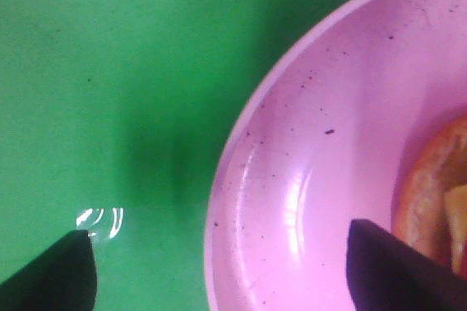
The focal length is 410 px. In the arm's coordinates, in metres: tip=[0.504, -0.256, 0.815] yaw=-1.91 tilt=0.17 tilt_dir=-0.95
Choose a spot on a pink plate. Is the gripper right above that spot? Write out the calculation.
Pink plate: at (303, 171)
Going straight down, the gripper lands at: (198, 193)
Gap right in the picture ≈ 0.042 m
Gap up in the picture ≈ 0.011 m
Picture right, in the arm's axes = (cos(yaw), sin(yaw)) = (cos(-1.91), sin(-1.91)) = (-0.333, -0.943)
Picture up, in the arm's axes = (-sin(yaw), cos(yaw)) = (0.943, -0.333)
Move = gap right × picture right + gap up × picture up = 0.042 × (-0.333, -0.943) + 0.011 × (0.943, -0.333) = (-0.004, -0.043) m
Goal = tip + move = (0.504, -0.256) + (-0.004, -0.043) = (0.500, -0.299) m
Length of the move = √((-0.004)² + (-0.043)²) = 0.043 m
Lined up (within 0.02 m)? 0.043 ≥ 0.02, so no
